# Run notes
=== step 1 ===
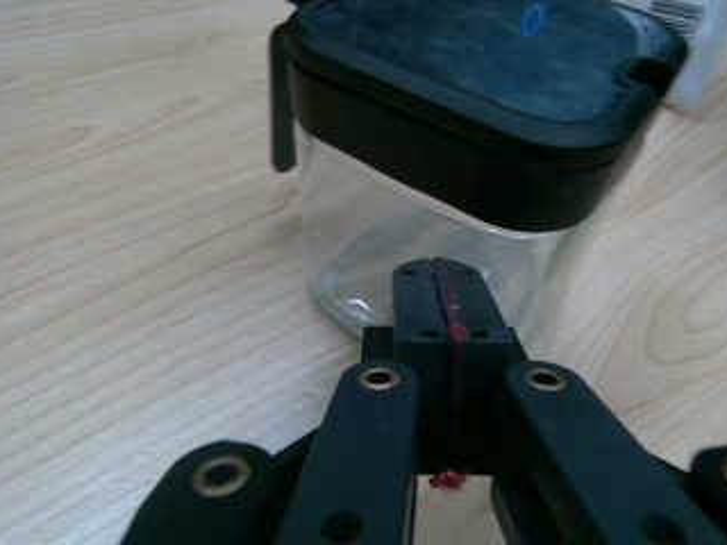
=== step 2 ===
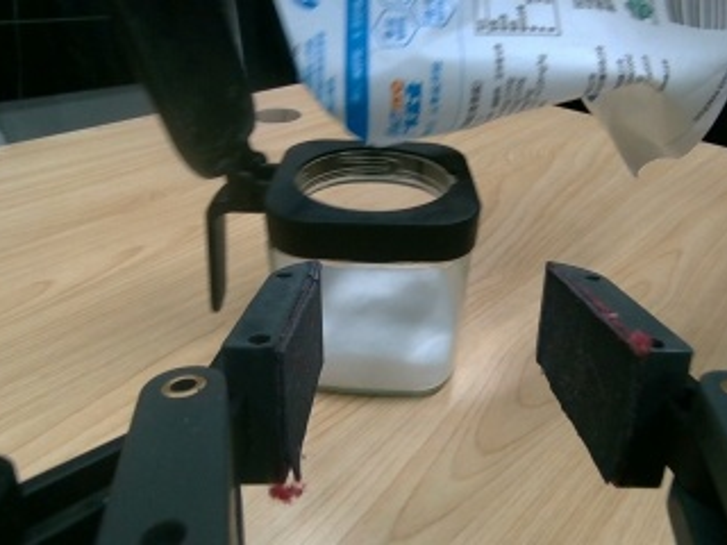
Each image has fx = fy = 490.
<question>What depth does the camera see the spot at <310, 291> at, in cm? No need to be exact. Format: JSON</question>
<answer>{"answer_cm": 9}</answer>
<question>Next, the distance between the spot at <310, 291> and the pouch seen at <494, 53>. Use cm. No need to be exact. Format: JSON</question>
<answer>{"answer_cm": 10}</answer>
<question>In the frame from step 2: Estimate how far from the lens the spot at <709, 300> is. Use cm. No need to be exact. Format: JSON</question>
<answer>{"answer_cm": 25}</answer>
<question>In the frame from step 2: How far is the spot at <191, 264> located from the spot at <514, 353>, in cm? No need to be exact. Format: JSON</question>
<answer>{"answer_cm": 18}</answer>
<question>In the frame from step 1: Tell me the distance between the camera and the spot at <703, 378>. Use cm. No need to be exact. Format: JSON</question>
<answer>{"answer_cm": 15}</answer>
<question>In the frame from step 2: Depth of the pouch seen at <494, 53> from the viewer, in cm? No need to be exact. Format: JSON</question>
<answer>{"answer_cm": 15}</answer>
